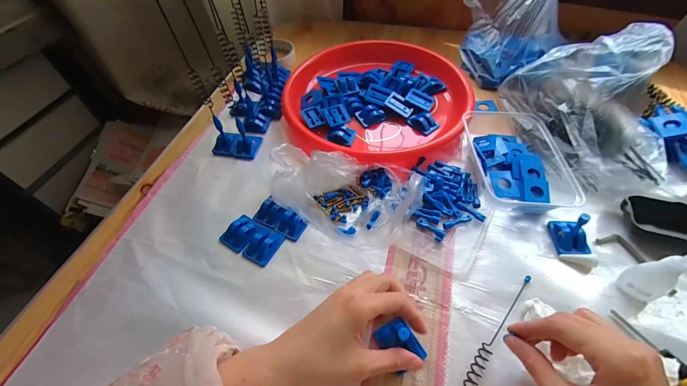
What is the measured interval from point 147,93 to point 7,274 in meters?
0.889

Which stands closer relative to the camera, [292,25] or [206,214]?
[206,214]

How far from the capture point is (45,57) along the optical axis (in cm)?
88.8

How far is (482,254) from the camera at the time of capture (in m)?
0.365

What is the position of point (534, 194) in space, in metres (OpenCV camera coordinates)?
(0.245, 0.002, 0.402)

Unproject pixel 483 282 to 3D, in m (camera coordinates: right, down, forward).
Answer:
(0.154, 0.098, 0.343)

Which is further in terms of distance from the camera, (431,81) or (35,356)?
(431,81)

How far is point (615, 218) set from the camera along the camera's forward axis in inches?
15.33

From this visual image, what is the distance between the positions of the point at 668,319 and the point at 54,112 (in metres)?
1.418

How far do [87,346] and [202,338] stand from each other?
0.168m

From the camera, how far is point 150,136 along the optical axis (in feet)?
3.581

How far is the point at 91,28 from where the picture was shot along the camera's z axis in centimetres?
85.9

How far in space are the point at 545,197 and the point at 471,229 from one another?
0.109m

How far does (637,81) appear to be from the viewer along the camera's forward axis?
36.8 centimetres

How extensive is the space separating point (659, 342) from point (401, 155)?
1.094 feet

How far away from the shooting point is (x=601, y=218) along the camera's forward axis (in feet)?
1.305

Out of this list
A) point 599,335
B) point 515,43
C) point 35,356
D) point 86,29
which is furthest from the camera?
point 86,29

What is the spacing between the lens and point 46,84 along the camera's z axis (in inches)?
35.78

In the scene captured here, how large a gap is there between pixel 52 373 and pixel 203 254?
0.564ft

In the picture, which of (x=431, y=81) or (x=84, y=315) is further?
(x=431, y=81)

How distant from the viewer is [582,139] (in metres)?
0.404

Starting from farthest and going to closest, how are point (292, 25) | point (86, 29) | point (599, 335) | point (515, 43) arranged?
point (86, 29) > point (292, 25) > point (515, 43) > point (599, 335)

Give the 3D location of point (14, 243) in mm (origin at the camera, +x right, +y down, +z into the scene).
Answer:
(-1179, 183, 1120)
